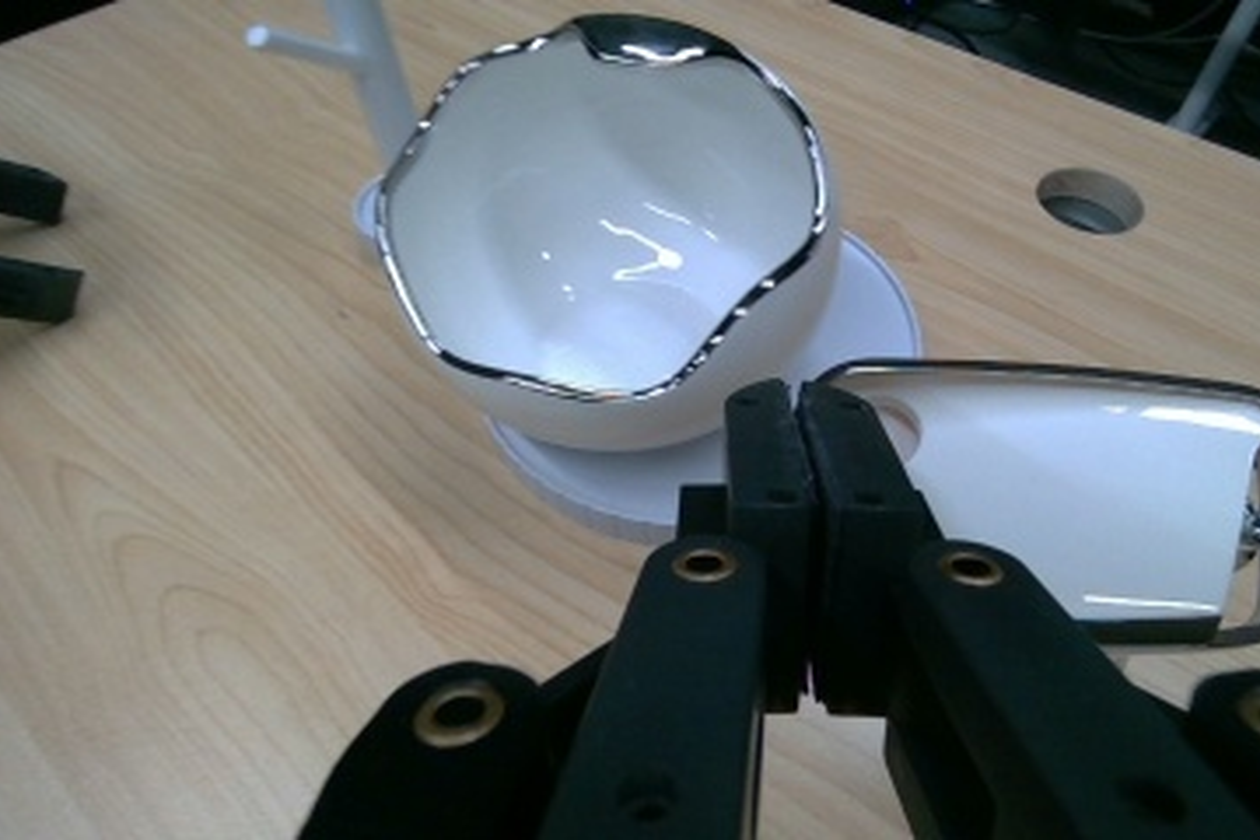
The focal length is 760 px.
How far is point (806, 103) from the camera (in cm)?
40.7
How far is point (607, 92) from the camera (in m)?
0.256
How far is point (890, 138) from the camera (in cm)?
38.9
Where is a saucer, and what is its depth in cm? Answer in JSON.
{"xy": [614, 488], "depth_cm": 24.9}
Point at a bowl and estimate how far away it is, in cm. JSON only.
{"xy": [610, 225], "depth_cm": 27.7}
